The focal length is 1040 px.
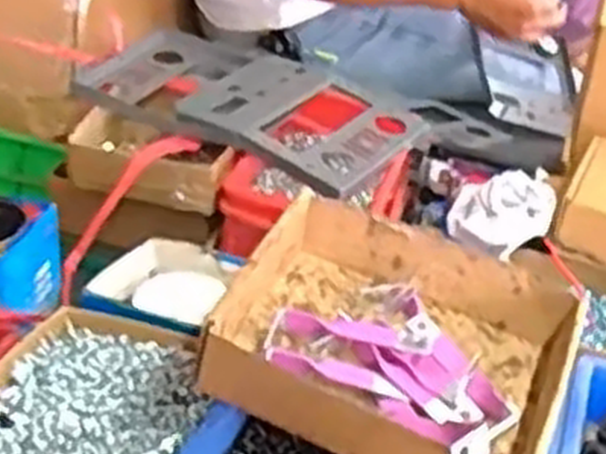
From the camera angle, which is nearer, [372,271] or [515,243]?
[372,271]

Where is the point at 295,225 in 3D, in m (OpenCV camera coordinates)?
(-0.005, -0.001, 0.733)

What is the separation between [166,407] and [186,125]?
0.31 m

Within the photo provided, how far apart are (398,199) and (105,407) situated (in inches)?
15.46

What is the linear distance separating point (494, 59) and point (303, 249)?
755 millimetres

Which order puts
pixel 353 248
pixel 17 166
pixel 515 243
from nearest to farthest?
1. pixel 353 248
2. pixel 515 243
3. pixel 17 166

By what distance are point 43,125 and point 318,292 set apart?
0.63m

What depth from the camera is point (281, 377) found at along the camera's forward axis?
2.046 ft

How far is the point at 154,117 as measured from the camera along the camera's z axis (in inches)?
40.51

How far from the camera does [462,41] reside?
1.38 metres

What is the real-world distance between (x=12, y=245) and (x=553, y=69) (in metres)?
0.89

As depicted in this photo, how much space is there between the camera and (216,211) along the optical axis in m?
0.93

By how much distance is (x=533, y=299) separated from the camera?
73.4cm

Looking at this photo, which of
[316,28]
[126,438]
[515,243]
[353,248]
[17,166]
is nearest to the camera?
[126,438]

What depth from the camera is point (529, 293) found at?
0.73 metres

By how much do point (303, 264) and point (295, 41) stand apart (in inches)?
24.32

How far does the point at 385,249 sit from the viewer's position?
2.480 feet

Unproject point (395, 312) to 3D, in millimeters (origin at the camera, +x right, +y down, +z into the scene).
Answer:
(65, 60, 727)

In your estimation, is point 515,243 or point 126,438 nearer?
point 126,438

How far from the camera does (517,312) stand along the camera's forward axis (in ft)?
2.43

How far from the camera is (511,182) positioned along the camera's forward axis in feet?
3.06

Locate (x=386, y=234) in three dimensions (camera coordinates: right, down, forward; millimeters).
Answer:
(60, 5, 751)

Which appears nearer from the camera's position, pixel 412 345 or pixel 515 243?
pixel 412 345
